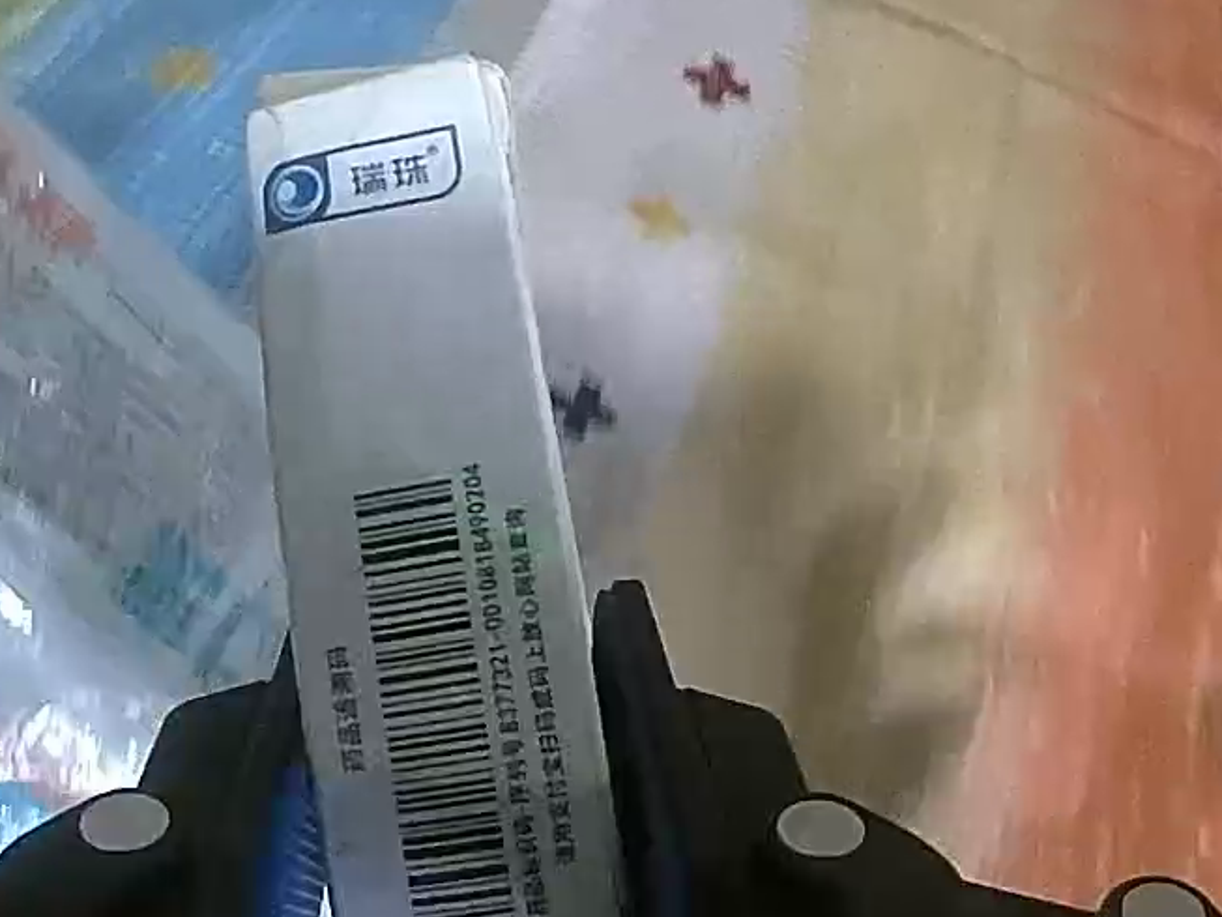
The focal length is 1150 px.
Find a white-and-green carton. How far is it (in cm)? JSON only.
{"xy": [435, 590], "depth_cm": 9.0}
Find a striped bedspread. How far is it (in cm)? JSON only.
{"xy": [1134, 88], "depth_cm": 33.3}
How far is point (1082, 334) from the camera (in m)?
0.276
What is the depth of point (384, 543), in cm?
9.1
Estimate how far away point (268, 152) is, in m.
0.101
